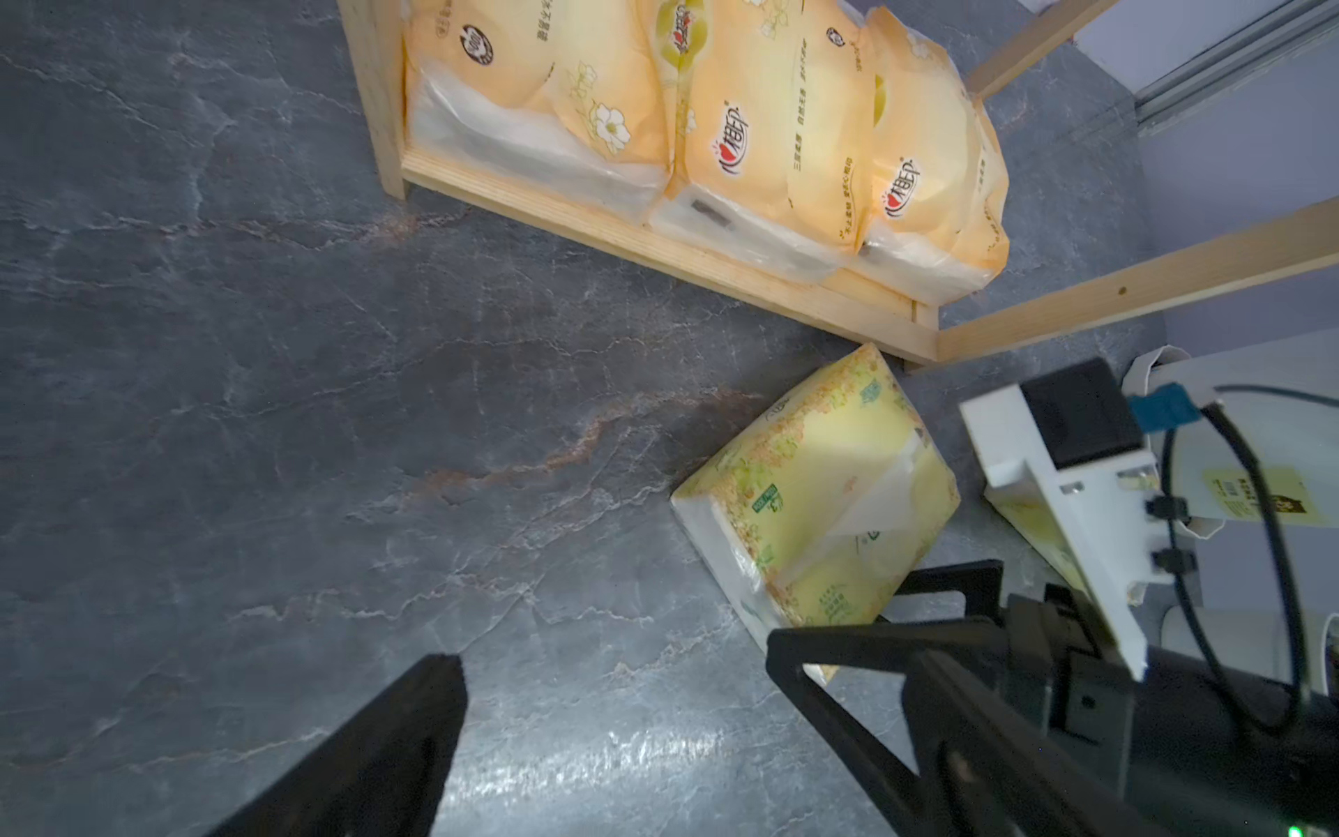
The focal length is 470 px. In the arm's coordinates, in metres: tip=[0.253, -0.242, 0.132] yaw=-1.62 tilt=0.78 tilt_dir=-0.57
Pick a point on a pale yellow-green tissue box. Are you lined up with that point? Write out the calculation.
Pale yellow-green tissue box: at (820, 503)
Spot straight below the gripper: (551, 590)
Error right in the picture ≈ 0.106 m
Error up in the picture ≈ 0.034 m
Picture right, in the arm's axes = (cos(yaw), sin(yaw)) = (cos(-1.62), sin(-1.62)) = (-0.049, -0.999)
Picture up, in the arm's axes = (-sin(yaw), cos(yaw)) = (0.999, -0.049)
Move = error right * picture right + error up * picture up = 0.106 * (-0.049, -0.999) + 0.034 * (0.999, -0.049) = (0.029, -0.108) m
Target = tip + move = (0.253, -0.242) + (0.029, -0.108) = (0.282, -0.350) m
Distance to move = sqrt(0.029^2 + (-0.108)^2) = 0.112 m
Lined up (within 0.02 m)? 0.112 >= 0.02, so no
